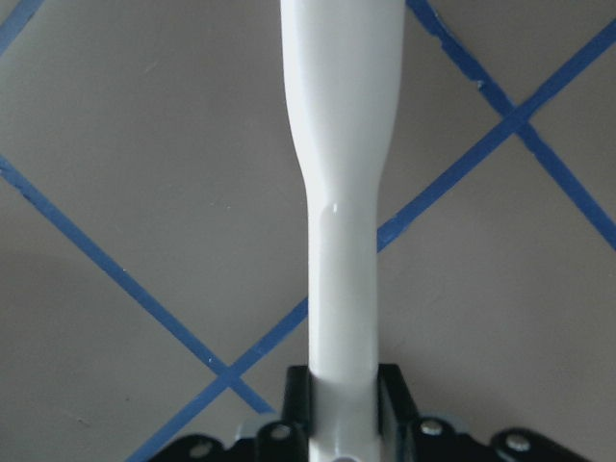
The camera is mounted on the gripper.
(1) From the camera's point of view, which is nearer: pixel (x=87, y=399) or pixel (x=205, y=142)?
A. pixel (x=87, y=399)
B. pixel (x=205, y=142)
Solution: B.
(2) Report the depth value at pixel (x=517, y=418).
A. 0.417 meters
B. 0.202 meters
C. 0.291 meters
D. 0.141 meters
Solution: C.
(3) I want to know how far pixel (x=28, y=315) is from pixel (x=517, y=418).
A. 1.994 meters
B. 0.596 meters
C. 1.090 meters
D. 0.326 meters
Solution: D.
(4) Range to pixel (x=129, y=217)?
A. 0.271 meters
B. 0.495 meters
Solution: A.
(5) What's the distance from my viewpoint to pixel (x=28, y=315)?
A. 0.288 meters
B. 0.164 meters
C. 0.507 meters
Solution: A.
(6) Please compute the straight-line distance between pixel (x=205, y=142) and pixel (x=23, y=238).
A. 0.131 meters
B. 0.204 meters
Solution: A.
